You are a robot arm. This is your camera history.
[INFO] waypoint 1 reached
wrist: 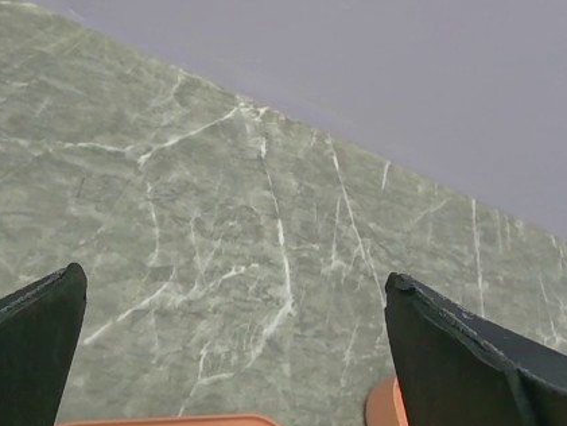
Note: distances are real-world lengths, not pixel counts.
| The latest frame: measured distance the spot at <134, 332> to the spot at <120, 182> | 13.5 cm |
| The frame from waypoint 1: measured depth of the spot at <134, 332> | 36.3 cm |
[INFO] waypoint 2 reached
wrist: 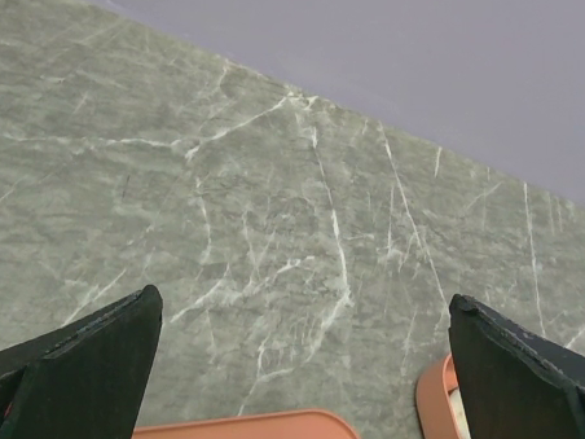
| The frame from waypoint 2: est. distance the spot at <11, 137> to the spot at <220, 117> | 18.0 cm |
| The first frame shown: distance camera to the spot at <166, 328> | 37.9 cm |
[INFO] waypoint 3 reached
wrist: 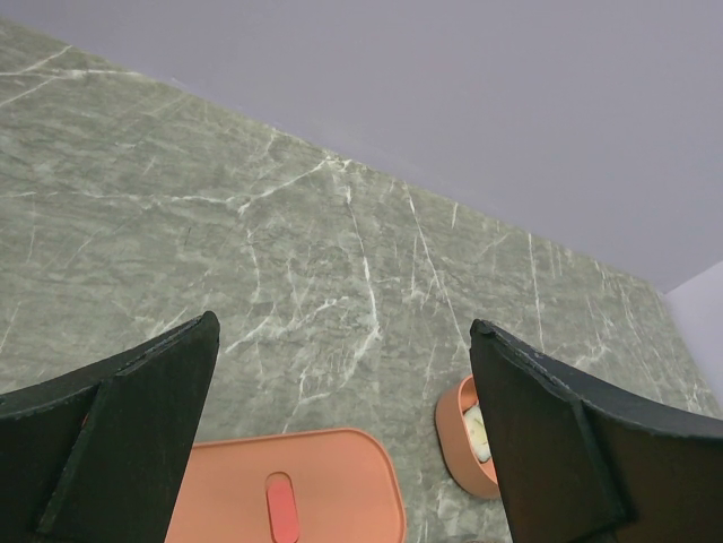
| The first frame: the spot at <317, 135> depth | 63.4 cm |
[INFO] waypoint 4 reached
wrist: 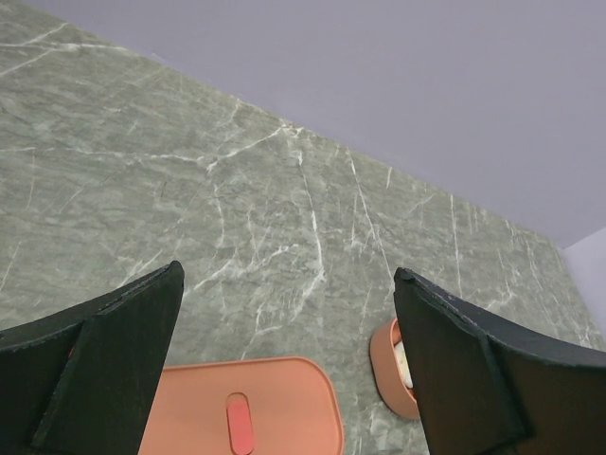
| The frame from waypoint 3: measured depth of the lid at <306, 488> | 31.5 cm |
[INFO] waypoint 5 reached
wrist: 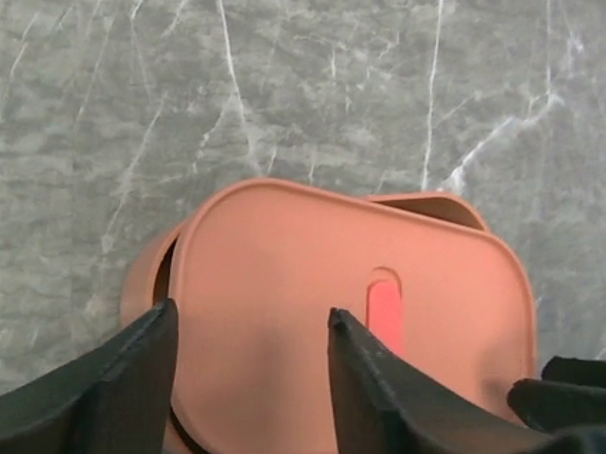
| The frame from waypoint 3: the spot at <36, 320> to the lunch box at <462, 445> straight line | 33.4 cm |
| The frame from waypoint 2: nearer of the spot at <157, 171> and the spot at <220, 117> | The spot at <157, 171> |
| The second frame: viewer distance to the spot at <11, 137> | 37.9 cm |
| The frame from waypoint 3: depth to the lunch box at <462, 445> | 37.1 cm |
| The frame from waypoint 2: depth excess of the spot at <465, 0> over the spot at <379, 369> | 11.2 cm |
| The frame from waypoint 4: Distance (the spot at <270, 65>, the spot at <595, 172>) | 62.2 cm |
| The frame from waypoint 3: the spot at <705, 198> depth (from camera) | 68.3 cm |
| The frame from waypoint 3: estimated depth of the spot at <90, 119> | 41.9 cm |
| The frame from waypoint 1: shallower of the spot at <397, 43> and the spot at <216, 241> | The spot at <216, 241> |
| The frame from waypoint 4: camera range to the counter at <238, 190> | 44.1 cm |
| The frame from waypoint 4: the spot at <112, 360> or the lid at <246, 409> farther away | The lid at <246, 409> |
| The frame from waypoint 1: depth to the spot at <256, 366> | 40.0 cm |
